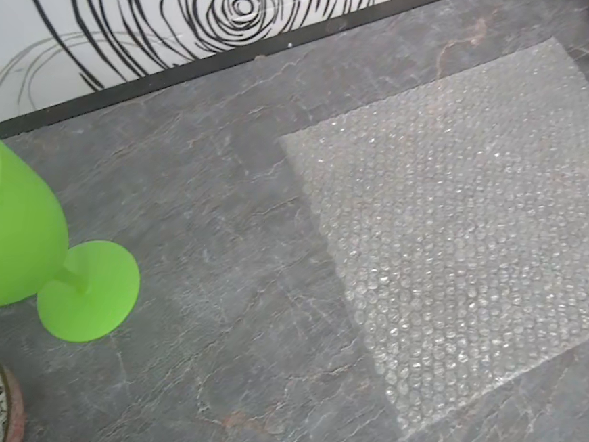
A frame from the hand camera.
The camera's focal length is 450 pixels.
### What is the distance between the camera and the spot at pixel (578, 145)? Round it.
15 in

### What is the distance between the camera and the spot at pixel (267, 89)? Round it.
17 in

### What is the distance between the camera and the spot at pixel (198, 274)? Round it.
15 in

### What is the distance between the camera and the spot at pixel (55, 30)? Round it.
16 in

### What is the distance between the camera and the spot at pixel (186, 404)? Round it.
13 in

### What is the distance between the camera and the spot at pixel (333, 294)? Round it.
14 in

### the depth at the spot at pixel (184, 339)? Round it.
14 in

### The spot at pixel (267, 89) to the spot at pixel (184, 339), how far? Round it.
9 in

